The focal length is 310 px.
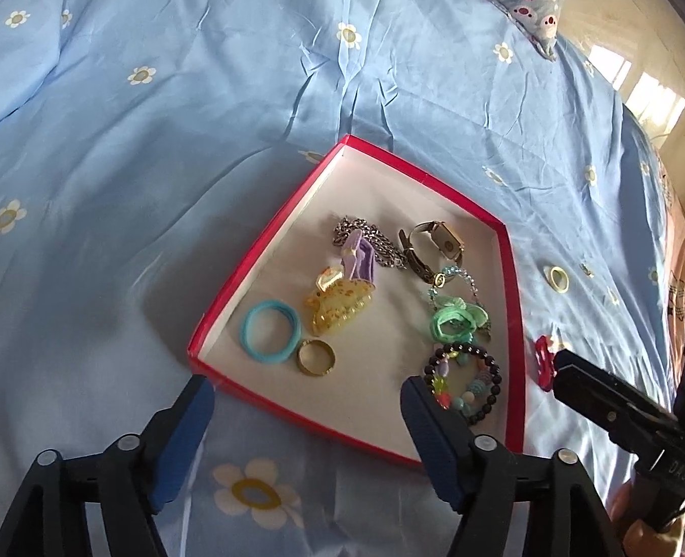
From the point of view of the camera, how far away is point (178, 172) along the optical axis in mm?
241

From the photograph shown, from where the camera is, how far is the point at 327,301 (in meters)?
0.181

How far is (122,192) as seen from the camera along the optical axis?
0.214 m

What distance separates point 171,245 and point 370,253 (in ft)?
0.473

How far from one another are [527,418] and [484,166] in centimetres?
40.8

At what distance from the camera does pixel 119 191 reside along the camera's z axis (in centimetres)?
21.3

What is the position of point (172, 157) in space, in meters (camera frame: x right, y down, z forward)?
(-0.162, -0.122, 0.257)

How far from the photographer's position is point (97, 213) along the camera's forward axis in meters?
0.195

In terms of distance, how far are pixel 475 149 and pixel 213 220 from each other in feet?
1.526

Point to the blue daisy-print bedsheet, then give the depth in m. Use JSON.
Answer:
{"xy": [119, 144], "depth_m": 0.247}

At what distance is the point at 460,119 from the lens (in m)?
0.477

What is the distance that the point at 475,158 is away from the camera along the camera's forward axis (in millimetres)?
467

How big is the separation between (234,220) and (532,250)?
1.186 ft

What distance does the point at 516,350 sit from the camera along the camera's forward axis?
0.222 meters

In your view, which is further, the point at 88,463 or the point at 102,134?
the point at 102,134

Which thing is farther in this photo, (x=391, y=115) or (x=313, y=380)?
(x=391, y=115)

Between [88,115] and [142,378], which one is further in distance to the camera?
[88,115]

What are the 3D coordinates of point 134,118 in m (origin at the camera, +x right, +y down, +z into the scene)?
(-0.241, -0.201, 0.278)
